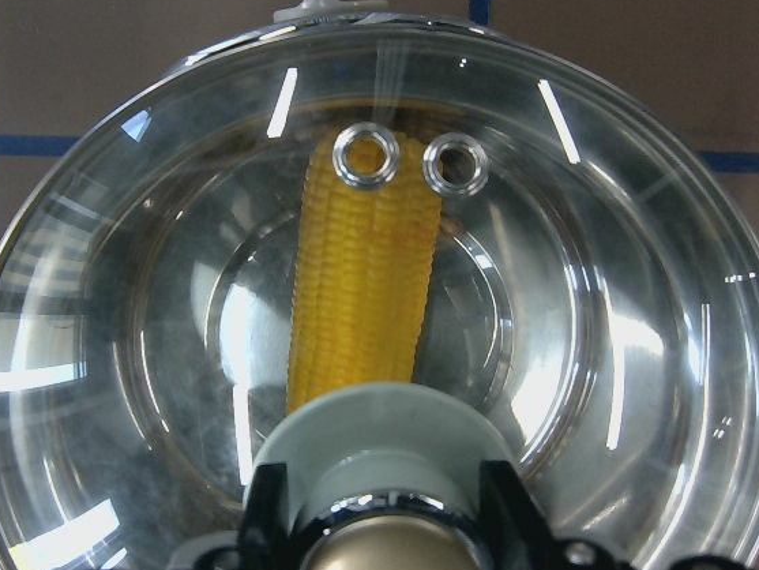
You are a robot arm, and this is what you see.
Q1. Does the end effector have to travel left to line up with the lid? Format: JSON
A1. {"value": false}

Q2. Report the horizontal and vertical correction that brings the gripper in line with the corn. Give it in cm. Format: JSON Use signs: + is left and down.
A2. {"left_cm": 0.1, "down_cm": -6.0}

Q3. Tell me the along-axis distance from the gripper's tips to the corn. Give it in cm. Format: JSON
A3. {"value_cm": 6.6}

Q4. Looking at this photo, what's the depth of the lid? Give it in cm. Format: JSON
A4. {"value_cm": 25.1}

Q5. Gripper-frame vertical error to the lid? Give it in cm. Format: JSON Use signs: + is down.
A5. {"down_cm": -4.8}

